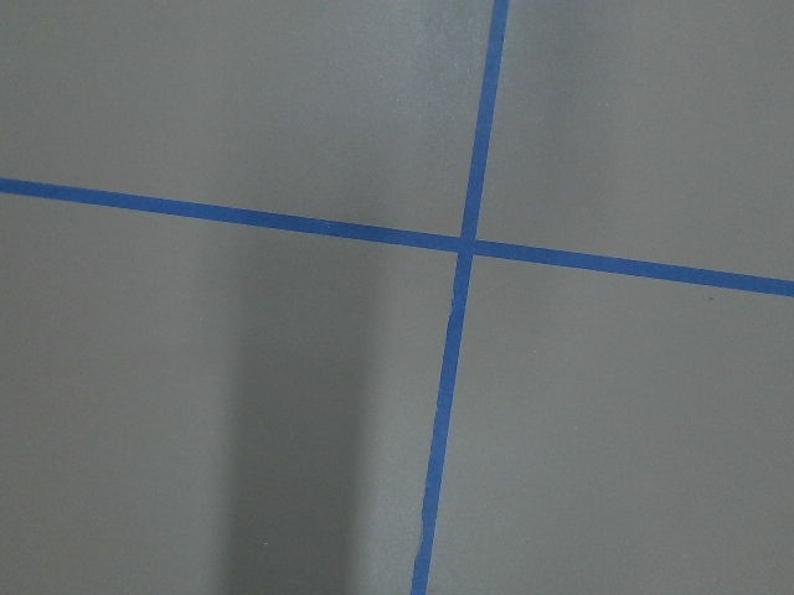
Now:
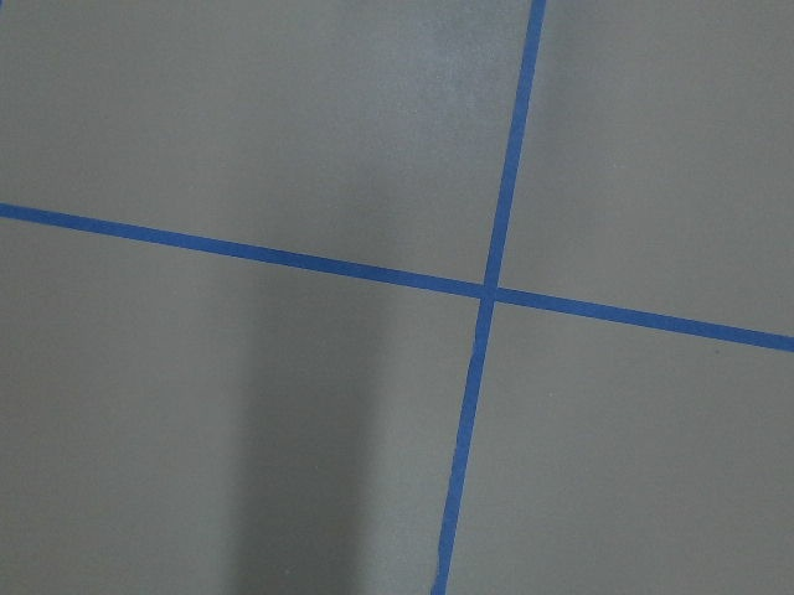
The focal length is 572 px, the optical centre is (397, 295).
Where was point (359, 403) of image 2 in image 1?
[334, 367]
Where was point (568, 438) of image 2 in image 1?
[555, 396]
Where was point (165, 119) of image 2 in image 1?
[118, 75]
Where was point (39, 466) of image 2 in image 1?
[7, 443]
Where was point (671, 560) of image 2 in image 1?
[666, 520]
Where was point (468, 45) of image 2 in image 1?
out of view
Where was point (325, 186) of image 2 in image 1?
[289, 139]
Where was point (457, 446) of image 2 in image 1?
[438, 408]
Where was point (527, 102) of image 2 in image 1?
[502, 39]
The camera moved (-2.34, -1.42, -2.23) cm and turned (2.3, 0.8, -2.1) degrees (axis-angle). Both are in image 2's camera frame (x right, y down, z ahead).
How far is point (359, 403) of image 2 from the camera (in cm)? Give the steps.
In image 1: (334, 367)
Lens distortion: small
With the camera's turn undone = (334, 367) rotated by (-2.3, -0.8, 2.1) degrees = (322, 388)
Disparity in x = 322 − 359 = -37 px
Pixels from centre = 322 − 397 = -75 px
Depth = (focal length × move right − pixels from centre × move ahead) ÷ disparity = (572 × (-2.34) − (-75) × (-2.23)) ÷ (-37) = (-1338.48 − 167.25) ÷ (-37) = -1505.73 ÷ (-37) = 40.7 cm
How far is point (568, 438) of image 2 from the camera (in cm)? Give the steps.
In image 1: (555, 396)
Lens distortion: small
With the camera's turn undone = (555, 396) rotated by (-2.3, -0.8, 2.1) degrees = (543, 425)
Disparity in x = 543 − 568 = -25 px
Pixels from centre = 543 − 397 = 146 px
Depth = (focal length × move right − pixels from centre × move ahead) ÷ disparity = (572 × (-2.34) − 146 × (-2.23)) ÷ (-25) = (-1338.48 − (-325.58)) ÷ (-25) = -1012.9 ÷ (-25) = 40.5 cm
